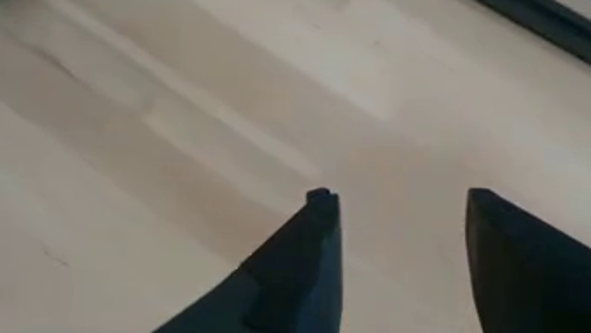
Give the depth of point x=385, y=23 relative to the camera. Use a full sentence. The image puts point x=385, y=23 at a depth of 36.9 centimeters.
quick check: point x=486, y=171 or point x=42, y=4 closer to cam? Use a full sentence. Of point x=486, y=171 and point x=42, y=4, nearest the camera position is point x=486, y=171.
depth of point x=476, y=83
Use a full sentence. Point x=476, y=83 is at a depth of 35.4 centimeters.
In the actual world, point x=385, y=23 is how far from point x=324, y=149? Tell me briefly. Straight-line distance, point x=385, y=23 to point x=324, y=149: 9.5 centimeters.
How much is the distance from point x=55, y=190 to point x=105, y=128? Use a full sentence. In the real scene, point x=55, y=190 and point x=105, y=128 are separated by 6.2 centimeters, point to point.
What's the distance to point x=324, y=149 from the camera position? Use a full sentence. From the viewpoint of this photo, point x=324, y=149 is 38.3 centimeters away.
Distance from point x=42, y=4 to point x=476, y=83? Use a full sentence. Point x=476, y=83 and point x=42, y=4 sit about 33.1 centimeters from each other.
